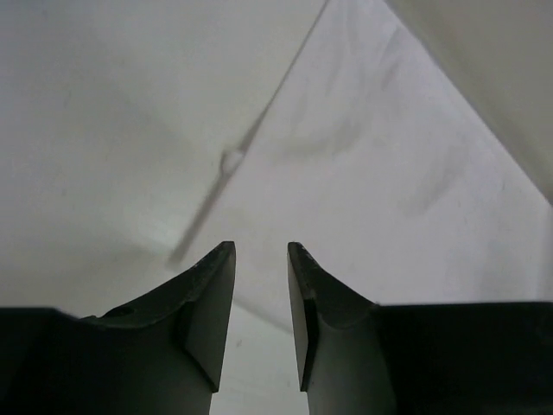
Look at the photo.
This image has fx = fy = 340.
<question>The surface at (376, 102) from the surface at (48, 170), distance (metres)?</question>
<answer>Around 0.280 metres.</answer>
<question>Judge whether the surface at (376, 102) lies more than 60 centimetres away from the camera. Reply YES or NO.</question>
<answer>NO.</answer>
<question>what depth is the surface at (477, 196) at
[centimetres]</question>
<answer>Around 42.6 centimetres.</answer>
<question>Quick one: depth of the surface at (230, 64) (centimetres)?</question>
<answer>Around 24.0 centimetres.</answer>
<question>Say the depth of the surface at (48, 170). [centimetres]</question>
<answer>Around 17.5 centimetres.</answer>
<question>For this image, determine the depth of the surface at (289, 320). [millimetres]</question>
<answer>Around 252 millimetres.</answer>
